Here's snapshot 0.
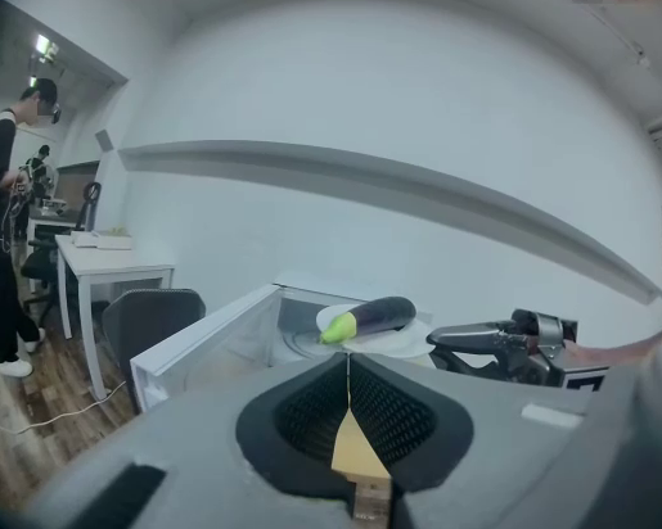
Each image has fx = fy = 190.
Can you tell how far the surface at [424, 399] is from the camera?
around 2.2 inches

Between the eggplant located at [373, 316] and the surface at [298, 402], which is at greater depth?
the eggplant located at [373, 316]

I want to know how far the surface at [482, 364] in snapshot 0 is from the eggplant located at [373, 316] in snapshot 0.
around 36.3 inches

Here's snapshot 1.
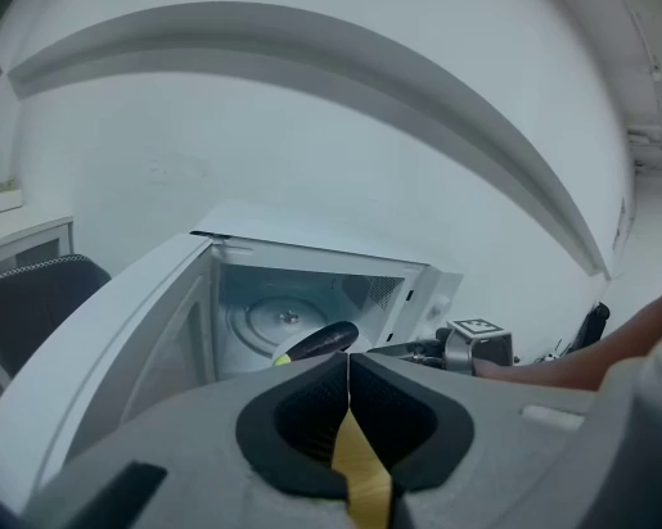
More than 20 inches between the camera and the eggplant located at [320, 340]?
no

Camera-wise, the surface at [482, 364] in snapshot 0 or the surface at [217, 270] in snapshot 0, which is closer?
the surface at [482, 364] in snapshot 0

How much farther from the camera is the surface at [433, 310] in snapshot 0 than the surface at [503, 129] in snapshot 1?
14.6 inches

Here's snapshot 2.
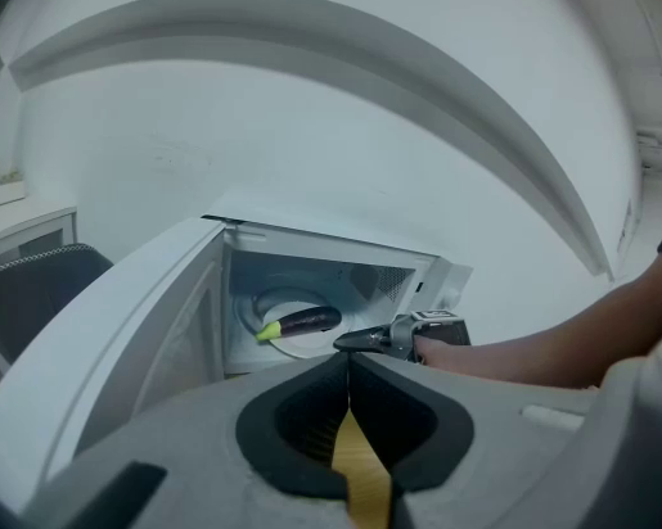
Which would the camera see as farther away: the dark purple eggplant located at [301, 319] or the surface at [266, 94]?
the surface at [266, 94]

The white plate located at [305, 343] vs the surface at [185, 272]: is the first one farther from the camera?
yes

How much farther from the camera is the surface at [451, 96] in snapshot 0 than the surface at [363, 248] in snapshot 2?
13.7 inches

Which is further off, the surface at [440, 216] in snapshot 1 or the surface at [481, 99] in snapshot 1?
the surface at [440, 216] in snapshot 1

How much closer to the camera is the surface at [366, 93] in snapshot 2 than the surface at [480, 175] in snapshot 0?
5.5 inches

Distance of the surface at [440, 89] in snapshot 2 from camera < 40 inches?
yes

